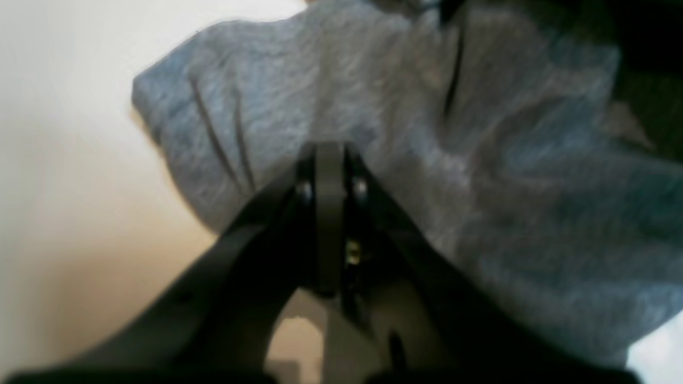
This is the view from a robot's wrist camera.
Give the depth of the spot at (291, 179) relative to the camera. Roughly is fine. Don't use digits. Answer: Ten centimetres.
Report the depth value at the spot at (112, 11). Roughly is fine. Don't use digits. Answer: Sixteen centimetres.
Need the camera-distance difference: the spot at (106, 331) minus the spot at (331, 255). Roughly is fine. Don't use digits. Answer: Three centimetres.
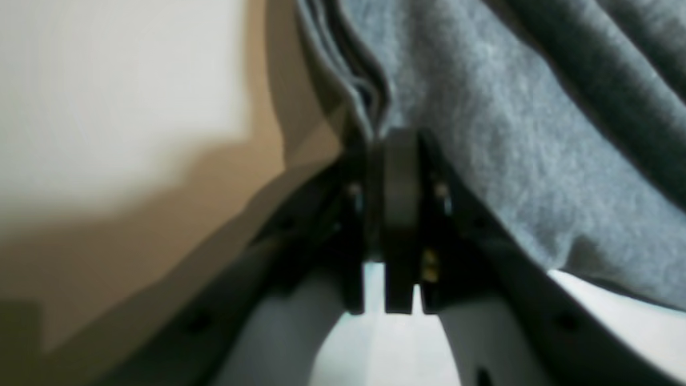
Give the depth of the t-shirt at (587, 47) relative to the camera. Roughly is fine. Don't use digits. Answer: Fourteen centimetres.
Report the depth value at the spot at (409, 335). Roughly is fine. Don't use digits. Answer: Fourteen centimetres.
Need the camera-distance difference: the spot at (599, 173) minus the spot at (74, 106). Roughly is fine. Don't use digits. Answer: Three centimetres.
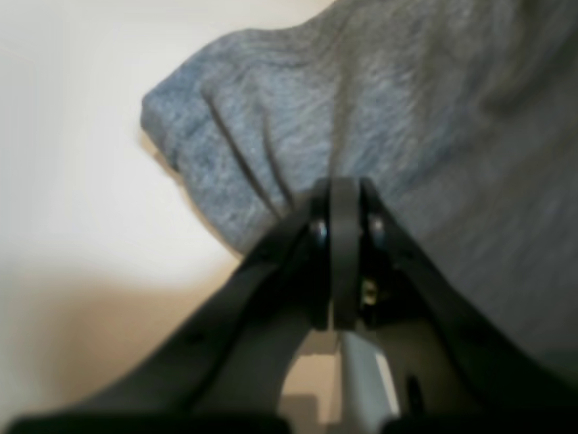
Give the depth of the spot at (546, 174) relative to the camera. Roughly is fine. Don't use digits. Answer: Twelve centimetres.
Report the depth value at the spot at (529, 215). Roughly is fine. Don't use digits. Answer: Twelve centimetres.
